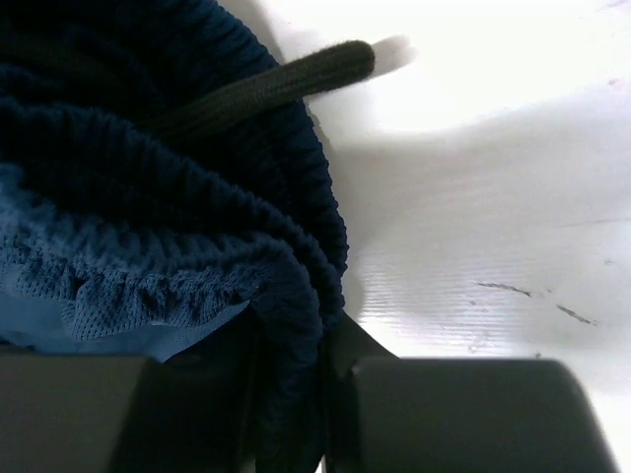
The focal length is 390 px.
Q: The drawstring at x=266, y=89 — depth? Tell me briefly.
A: Approximately 91 millimetres.
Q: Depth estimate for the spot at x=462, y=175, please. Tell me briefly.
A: Roughly 100 millimetres from the viewpoint.
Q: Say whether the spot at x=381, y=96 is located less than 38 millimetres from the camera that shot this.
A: No
